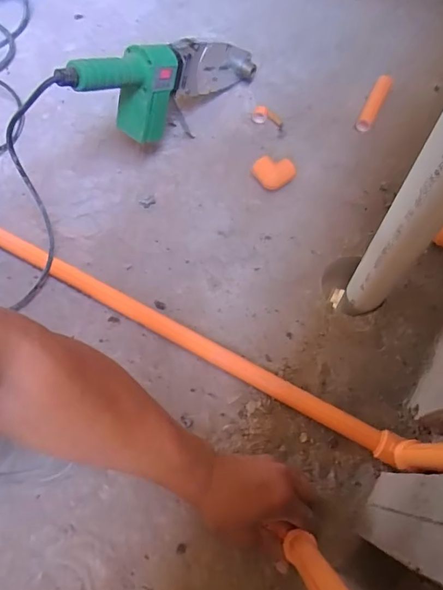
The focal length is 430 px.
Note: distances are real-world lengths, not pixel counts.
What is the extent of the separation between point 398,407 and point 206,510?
270mm

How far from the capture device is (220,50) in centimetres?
67.4

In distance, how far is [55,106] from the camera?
759 mm

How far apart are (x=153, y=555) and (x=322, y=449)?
0.228m

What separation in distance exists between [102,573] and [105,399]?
0.275 meters

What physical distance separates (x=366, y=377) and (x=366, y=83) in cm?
50.8

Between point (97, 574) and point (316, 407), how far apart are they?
12.23 inches

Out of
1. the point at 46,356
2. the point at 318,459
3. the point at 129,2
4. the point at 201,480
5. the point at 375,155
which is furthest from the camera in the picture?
the point at 129,2

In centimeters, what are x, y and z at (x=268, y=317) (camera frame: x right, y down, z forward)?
(6.4, 3.1, 58.7)

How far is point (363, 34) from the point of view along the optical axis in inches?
31.45

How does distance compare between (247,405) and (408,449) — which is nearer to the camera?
(408,449)

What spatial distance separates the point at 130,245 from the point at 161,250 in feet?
0.153

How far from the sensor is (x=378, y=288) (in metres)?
0.542

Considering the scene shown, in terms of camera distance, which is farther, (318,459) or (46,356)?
(318,459)

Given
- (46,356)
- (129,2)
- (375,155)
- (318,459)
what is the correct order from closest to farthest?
(46,356) < (318,459) < (375,155) < (129,2)

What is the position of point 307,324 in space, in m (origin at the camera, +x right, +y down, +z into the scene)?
(0.116, 0.040, 0.580)

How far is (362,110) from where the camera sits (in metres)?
0.685

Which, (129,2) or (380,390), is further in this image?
(129,2)

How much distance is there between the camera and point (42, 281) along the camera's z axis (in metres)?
0.617

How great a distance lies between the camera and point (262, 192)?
657 millimetres

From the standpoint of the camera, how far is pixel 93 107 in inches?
29.25

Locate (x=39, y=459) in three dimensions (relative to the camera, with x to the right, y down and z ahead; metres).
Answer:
(-0.205, 0.185, 0.481)

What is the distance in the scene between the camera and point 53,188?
694 mm
